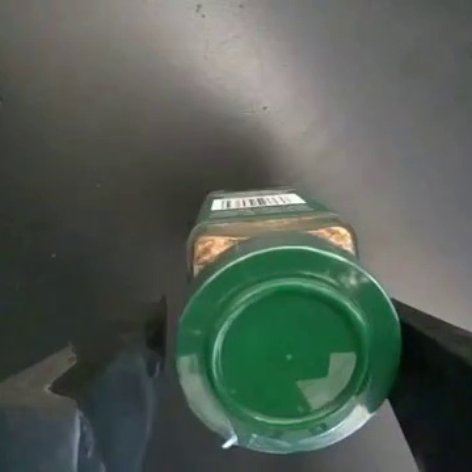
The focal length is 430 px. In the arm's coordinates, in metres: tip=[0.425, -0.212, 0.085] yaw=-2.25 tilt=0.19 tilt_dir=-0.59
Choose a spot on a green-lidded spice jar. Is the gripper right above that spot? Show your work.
Green-lidded spice jar: at (289, 344)
Where the gripper would land: (271, 310)
Error right in the picture ≈ 0.001 m
Error up in the picture ≈ 0.003 m
Picture right, in the arm's axes = (cos(yaw), sin(yaw)) = (cos(-2.25), sin(-2.25)) = (-0.628, -0.778)
Picture up, in the arm's axes = (-sin(yaw), cos(yaw)) = (0.778, -0.628)
Move = error right × picture right + error up × picture up = 0.001 × (-0.628, -0.778) + 0.003 × (0.778, -0.628) = (0.002, -0.003) m
Target = tip + move = (0.425, -0.212) + (0.002, -0.003) = (0.427, -0.215) m
Length of the move = √(0.002² + (-0.003)²) = 0.004 m
Lined up (within 0.02 m)? 0.004 < 0.02, so yes
